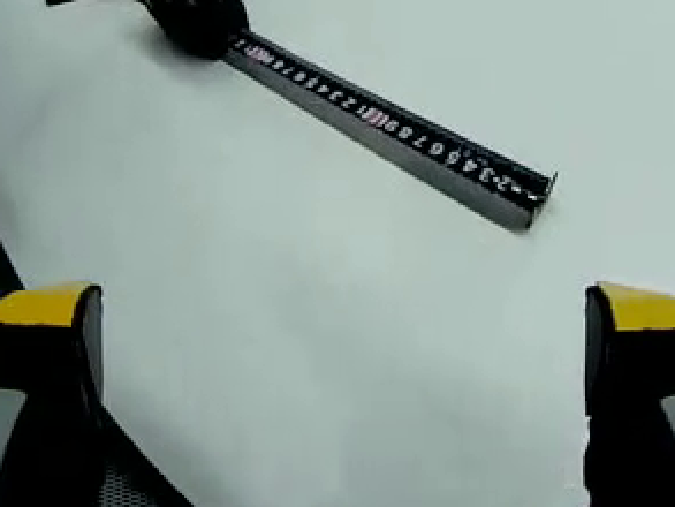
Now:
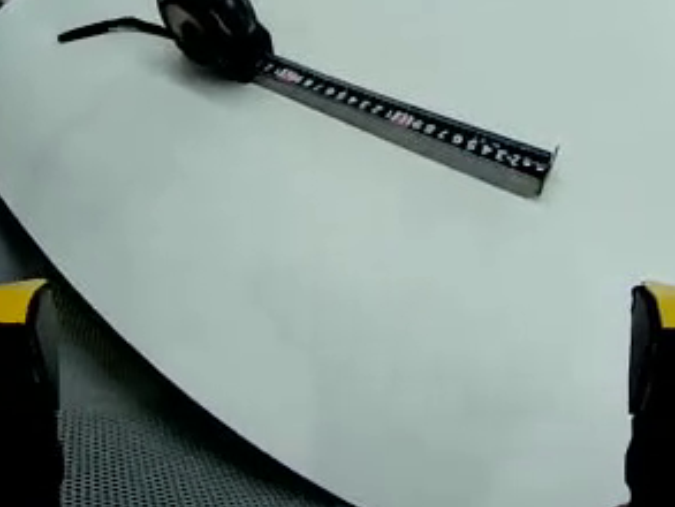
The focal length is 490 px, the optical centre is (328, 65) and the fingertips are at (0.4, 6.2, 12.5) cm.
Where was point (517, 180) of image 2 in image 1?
[503, 208]
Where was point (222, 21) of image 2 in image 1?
out of view
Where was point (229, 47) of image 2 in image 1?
[193, 18]
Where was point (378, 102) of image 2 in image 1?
[351, 94]
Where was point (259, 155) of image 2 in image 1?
[225, 145]
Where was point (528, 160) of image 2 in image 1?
[519, 185]
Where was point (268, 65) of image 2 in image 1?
[239, 42]
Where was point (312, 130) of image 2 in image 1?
[281, 121]
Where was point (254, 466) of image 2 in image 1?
[162, 499]
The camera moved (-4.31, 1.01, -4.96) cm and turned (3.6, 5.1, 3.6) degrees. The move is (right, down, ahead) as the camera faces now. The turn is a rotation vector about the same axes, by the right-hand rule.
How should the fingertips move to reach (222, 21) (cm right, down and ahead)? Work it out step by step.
In image 1: out of view, so can't triangulate
Estimated depth ≈ 35.6 cm
Right of the camera ≈ -7.9 cm
Down from the camera ≈ -3.2 cm
From the fingertips = (right, down, depth) - fingertips = (-7.9, -3.2, 35.6) - (0.4, 6.2, 12.5) = (-8.3, -9.4, 23.1) cm
Between the fingers? no
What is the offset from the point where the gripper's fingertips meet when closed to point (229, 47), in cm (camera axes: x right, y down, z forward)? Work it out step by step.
In image 1: (193, 18)
Lens distortion: small
Without the rotation = (193, 18) rotated by (-3.6, -5.1, -3.6) degrees = (144, 58)
Disparity in x = 144 - 229 = -85 px
Pixels from centre = 144 - 328 = -184 px
Depth = (focal length · move right - pixels from centre · move ahead) / disparity = (490 · (-4.31) - (-184) · (-4.96)) / (-85) = (-2111.9 - 912.64) / (-85) = -3024.54 / (-85) = 35.6 cm
Right of the camera = (x - centre x) · depth / focal length = (229 - 328) · 35.6 / 490 = -7.2 cm
Down from the camera = (y - centre y) · depth / focal length = (47 - 65) · 35.6 / 490 = -1.3 cm
From the fingertips = (right, down, depth) - fingertips = (-7.2, -1.3, 35.6) - (0.4, 6.2, 12.5) = (-7.6, -7.5, 23.1) cm
Between the fingers? no
